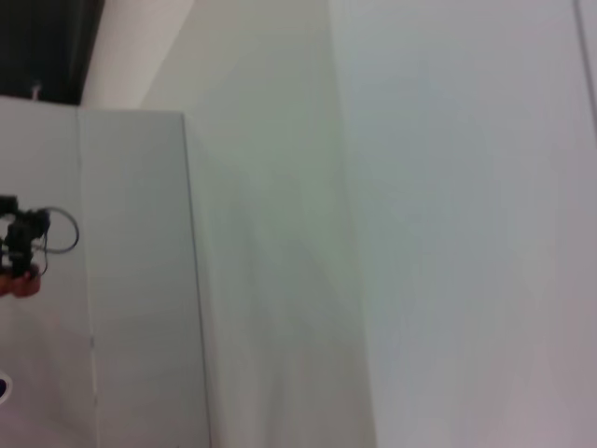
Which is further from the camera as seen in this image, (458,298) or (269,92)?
(269,92)

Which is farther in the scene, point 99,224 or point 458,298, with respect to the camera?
point 99,224

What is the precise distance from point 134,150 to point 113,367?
0.81 meters

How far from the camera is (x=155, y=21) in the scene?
273.3 cm

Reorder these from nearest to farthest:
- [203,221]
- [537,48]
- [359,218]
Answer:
[537,48] < [359,218] < [203,221]

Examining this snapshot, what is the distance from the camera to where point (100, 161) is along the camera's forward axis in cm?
213.9

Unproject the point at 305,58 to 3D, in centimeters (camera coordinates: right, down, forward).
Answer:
(0.2, -37.8, 127.9)

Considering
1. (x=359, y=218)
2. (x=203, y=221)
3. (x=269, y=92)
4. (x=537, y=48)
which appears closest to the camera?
(x=537, y=48)

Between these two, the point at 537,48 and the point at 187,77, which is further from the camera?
the point at 187,77

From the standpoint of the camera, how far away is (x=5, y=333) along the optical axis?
1.86 metres

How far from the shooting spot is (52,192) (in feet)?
6.74

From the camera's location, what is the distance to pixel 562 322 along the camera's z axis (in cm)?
58.9

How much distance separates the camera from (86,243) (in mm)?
2034

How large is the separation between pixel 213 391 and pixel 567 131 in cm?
163.4

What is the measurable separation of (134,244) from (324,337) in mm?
1146

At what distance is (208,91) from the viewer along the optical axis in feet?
6.48

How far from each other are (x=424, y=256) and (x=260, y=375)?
86.1 cm

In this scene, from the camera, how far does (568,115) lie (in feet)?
1.83

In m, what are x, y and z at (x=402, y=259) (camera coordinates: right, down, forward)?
(0.147, 0.050, 0.848)

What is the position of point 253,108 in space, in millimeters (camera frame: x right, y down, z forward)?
(-144, -326, 1576)

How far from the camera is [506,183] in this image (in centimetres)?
65.1

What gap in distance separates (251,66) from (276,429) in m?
0.98

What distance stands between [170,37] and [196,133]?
0.62 metres
